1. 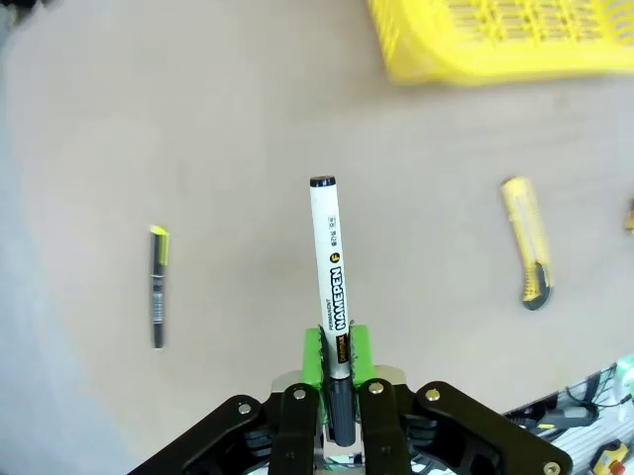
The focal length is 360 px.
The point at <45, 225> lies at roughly 32.6 centimeters from the camera.
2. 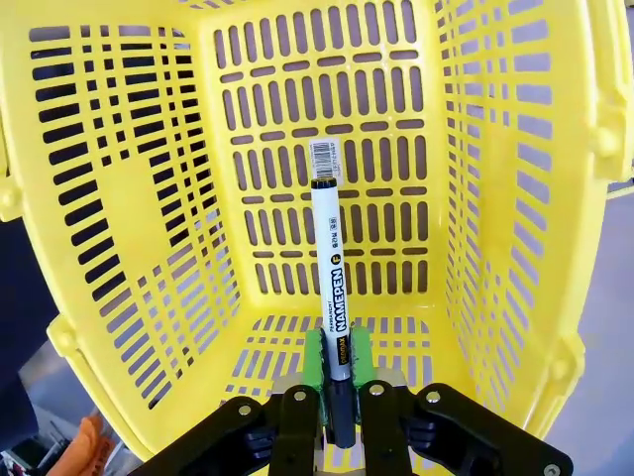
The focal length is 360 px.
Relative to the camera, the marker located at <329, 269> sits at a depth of 13.4 centimeters.
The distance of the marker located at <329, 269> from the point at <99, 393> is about 18.1 centimeters.
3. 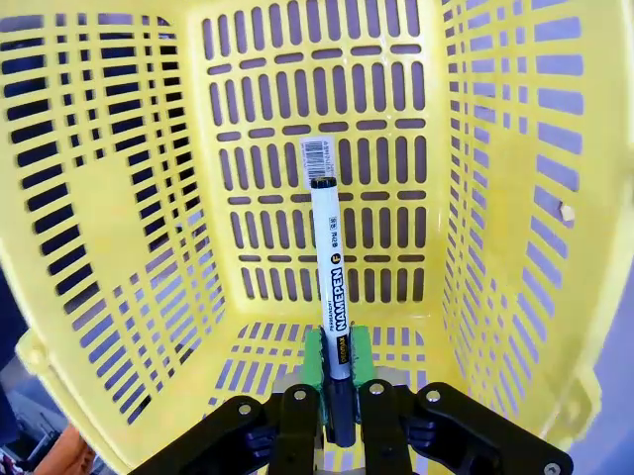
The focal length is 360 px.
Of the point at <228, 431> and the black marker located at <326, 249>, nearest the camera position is the point at <228, 431>.
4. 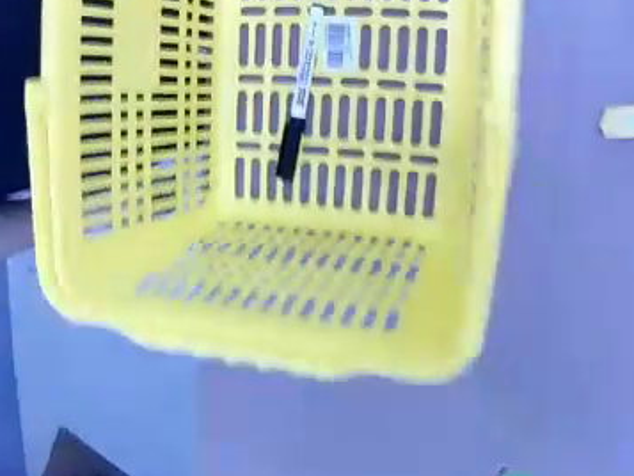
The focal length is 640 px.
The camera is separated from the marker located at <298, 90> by 49.1 centimeters.
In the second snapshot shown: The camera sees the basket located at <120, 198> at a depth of 20.7 centimeters.
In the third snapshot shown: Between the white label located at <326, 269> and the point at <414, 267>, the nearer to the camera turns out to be the white label located at <326, 269>.
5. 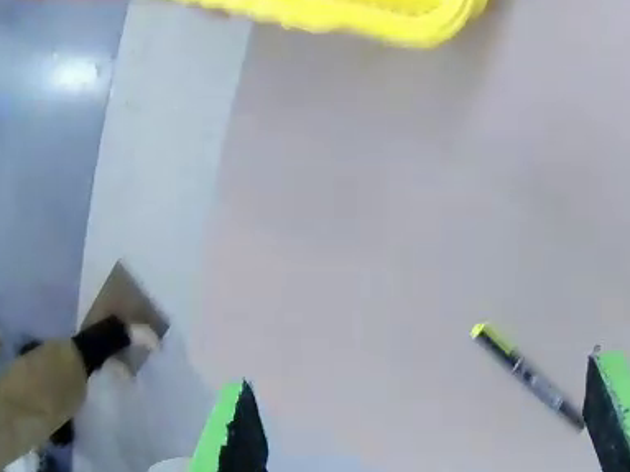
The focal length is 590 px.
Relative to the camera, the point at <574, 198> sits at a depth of 43.6 centimeters.
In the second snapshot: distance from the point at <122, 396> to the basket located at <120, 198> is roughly 13.4 centimeters
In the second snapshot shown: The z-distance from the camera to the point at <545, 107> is 10.9 centimeters.
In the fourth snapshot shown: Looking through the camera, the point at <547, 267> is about 47.3 centimeters away.
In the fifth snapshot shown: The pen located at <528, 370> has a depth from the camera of 47.6 centimeters.
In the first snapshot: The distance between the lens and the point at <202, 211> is 32.7 centimeters.
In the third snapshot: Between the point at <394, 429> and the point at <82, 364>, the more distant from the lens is the point at <82, 364>.
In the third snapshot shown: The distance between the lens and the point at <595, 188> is 8.5 centimeters.
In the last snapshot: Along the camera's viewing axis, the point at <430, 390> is 52.5 centimeters out.
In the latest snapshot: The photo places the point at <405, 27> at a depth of 27.8 centimeters.
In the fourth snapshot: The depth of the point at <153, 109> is 44.7 centimeters.
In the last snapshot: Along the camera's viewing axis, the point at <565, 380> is 46.6 centimeters out.
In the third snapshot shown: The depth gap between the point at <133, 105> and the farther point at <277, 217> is 9.3 centimeters.
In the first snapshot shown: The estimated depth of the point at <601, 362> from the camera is 38.6 centimeters.
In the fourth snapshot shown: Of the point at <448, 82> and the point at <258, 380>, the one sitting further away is the point at <258, 380>.
